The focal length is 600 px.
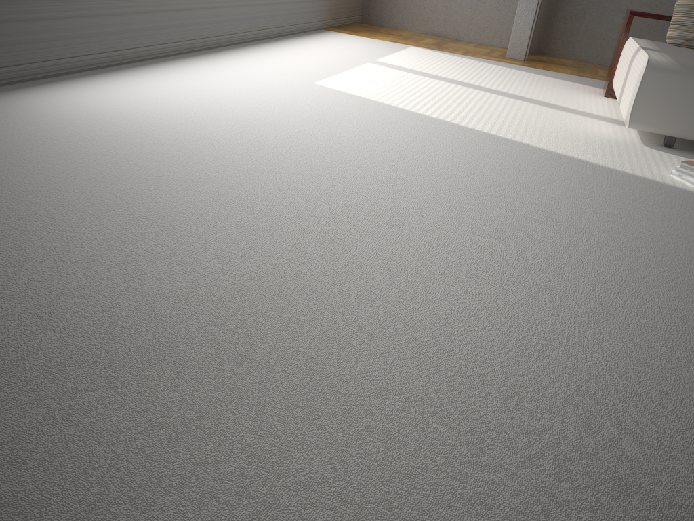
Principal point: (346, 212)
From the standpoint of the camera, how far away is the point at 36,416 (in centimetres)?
111

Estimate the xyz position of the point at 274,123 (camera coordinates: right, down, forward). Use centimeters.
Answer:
(-38, -46, 308)

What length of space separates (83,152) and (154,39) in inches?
78.8

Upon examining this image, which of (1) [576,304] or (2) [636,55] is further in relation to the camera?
(2) [636,55]

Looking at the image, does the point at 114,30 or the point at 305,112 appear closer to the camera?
the point at 305,112

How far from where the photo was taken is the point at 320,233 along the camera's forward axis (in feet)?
6.48

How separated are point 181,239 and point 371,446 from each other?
938 millimetres

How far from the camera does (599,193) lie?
2737 mm

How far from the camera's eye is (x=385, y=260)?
186cm

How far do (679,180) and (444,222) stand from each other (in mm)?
1653

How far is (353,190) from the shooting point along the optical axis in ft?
7.79

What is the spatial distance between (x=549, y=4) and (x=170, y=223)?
6614 millimetres

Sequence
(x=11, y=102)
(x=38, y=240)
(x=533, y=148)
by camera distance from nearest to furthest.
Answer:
(x=38, y=240)
(x=11, y=102)
(x=533, y=148)

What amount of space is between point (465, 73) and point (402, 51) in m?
1.00

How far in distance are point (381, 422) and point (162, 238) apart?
0.93 metres

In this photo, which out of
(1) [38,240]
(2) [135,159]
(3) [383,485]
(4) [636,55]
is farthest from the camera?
(4) [636,55]

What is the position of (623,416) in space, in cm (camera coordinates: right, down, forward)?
(61, 45, 133)

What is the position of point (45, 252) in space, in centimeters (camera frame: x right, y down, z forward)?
(-83, 11, 164)

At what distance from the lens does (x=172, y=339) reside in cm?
137

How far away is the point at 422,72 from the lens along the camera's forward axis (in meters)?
5.10

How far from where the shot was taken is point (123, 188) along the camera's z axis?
2.10 m

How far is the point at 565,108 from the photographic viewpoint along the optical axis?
4452 millimetres

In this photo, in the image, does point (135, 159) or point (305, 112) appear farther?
point (305, 112)
